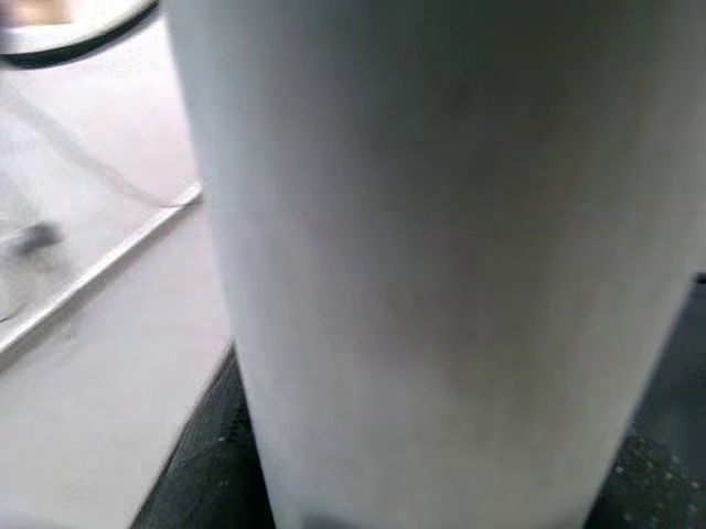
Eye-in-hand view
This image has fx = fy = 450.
**Question:** Going by depth from the camera, is the spot at pixel 241,365 the nearer one relative to the spot at pixel 391,150?
**Answer:** No

**Question:** Going by depth from the camera, is the spot at pixel 239,495 the nearer one relative to the spot at pixel 397,35?
**Answer:** No

**Question:** Can you tell how far the spot at pixel 355,463 is from the camera (cm)? Roughly is fine.
**Answer:** 6 centimeters

**Question:** depth of the leg at pixel 441,266
(in cm) Roughly is fine.
**Answer:** 5 centimeters

**Question:** Give me the depth of the spot at pixel 530,315. (in cm) Roughly is fine.
**Answer:** 5 centimeters

**Question:** What distance separates the spot at pixel 536,115 from the camera (cm)? Roughly is fine.
**Answer:** 4 centimeters

**Question:** Estimate the true distance between the spot at pixel 239,495 and the leg at pixel 441,266. (in cm) Roughly is fine.
**Answer:** 4 centimeters

